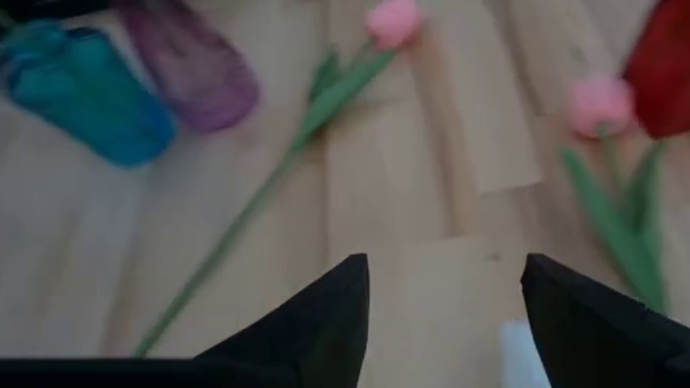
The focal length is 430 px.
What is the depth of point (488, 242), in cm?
23.9
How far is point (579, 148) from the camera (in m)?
0.26
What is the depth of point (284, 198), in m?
0.28
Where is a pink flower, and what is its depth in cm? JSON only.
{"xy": [599, 102], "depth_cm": 24.6}
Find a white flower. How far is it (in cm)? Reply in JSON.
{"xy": [525, 380], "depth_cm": 20.0}
